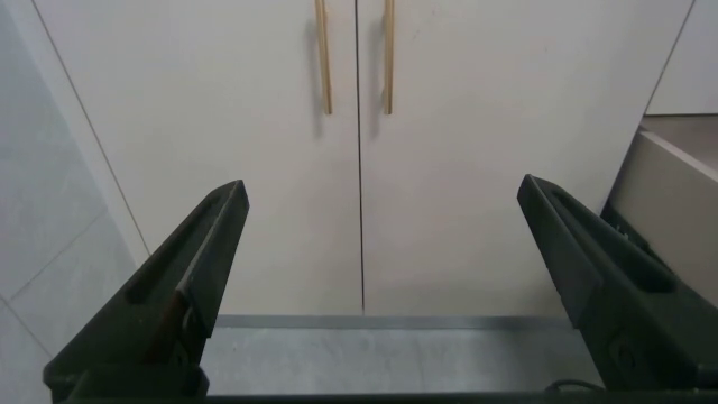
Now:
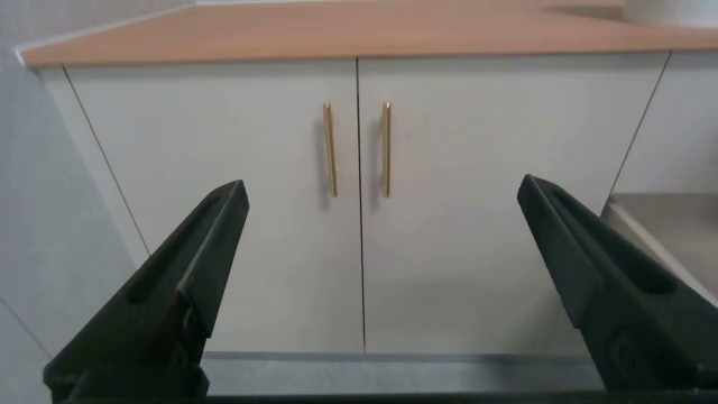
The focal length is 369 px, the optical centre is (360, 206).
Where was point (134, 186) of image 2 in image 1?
[103, 109]
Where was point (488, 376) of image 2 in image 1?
[497, 343]
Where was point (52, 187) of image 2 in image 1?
[2, 99]
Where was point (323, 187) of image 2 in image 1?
[317, 109]
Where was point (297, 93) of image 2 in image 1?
out of view
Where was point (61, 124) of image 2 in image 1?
[13, 26]
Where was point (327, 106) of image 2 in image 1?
out of view
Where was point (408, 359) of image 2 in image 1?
[411, 326]
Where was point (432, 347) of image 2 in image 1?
[437, 308]
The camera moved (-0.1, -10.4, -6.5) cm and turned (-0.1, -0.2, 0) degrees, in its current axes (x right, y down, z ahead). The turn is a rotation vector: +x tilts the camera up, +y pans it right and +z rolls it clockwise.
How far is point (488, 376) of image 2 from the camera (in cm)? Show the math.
In image 1: (497, 343)
Lens distortion: small
Without the rotation = (497, 343) rotated by (0.1, 0.2, 0) degrees = (498, 342)
Disparity in y = 342 − 376 = -34 px
Pixels from centre = 342 − 206 = 136 px
Depth = (focal length × move down − pixels from centre × move ahead) ÷ disparity = (369 × (-10.4) − 136 × (-6.5)) ÷ (-34) = (-3837.6 − (-884)) ÷ (-34) = -2953.6 ÷ (-34) = 86.9 cm
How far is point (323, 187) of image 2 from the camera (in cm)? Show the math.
In image 1: (317, 109)
Lens distortion: small
Without the rotation = (317, 109) rotated by (0.1, 0.2, 0) degrees = (318, 108)
Disparity in y = 108 − 187 = -79 px
Pixels from centre = 108 − 206 = -98 px
Depth = (focal length × move down − pixels from centre × move ahead) ÷ disparity = (369 × (-10.4) − (-98) × (-6.5)) ÷ (-79) = (-3837.6 − 637) ÷ (-79) = -4474.6 ÷ (-79) = 56.6 cm
